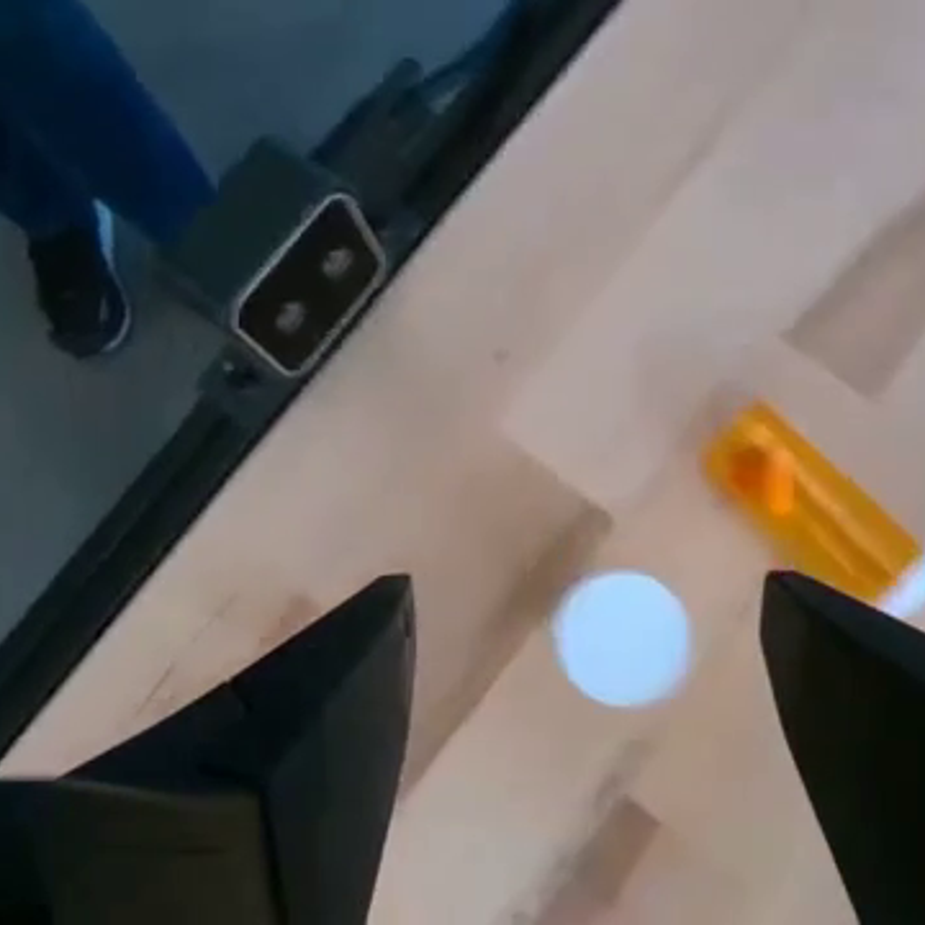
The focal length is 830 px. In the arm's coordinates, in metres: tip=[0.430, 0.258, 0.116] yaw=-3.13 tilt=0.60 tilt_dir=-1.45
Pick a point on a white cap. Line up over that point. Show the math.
White cap: at (623, 630)
Going straight down, the gripper lands at: (595, 624)
Offset right in the image ≈ 0.005 m
Offset up in the image ≈ -0.001 m
Image right, in the arm's axes = (cos(yaw), sin(yaw)) = (cos(-3.13), sin(-3.13)) = (-1.000, -0.012)
Image up, in the arm's axes = (-sin(yaw), cos(yaw)) = (0.012, -1.000)
Move = offset right × image right + offset up × image up = 0.005 × (-1.000, -0.012) + (-0.001) × (0.012, -1.000) = (-0.005, 0.001) m
Goal = tip + move = (0.430, 0.258) + (-0.005, 0.001) = (0.425, 0.259) m
Length of the move = √((-0.005)² + 0.001²) = 0.005 m
Lined up to begin with (within 0.02 m)? 0.005 < 0.02, so yes
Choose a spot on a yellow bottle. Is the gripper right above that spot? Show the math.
Yellow bottle: at (846, 543)
Going straight down, the gripper lands at: (595, 624)
Offset right in the image ≈ 0.063 m
Offset up in the image ≈ 0.022 m
Image right, in the arm's axes = (cos(yaw), sin(yaw)) = (cos(-3.13), sin(-3.13)) = (-1.000, -0.012)
Image up, in the arm's axes = (-sin(yaw), cos(yaw)) = (0.012, -1.000)
Move = offset right × image right + offset up × image up = 0.063 × (-1.000, -0.012) + 0.022 × (0.012, -1.000) = (-0.063, -0.023) m
Goal = tip + move = (0.430, 0.258) + (-0.063, -0.023) = (0.367, 0.235) m
Length of the move = √((-0.063)² + (-0.023)²) = 0.067 m
Lined up (within 0.02 m)? 0.067 ≥ 0.02, so no
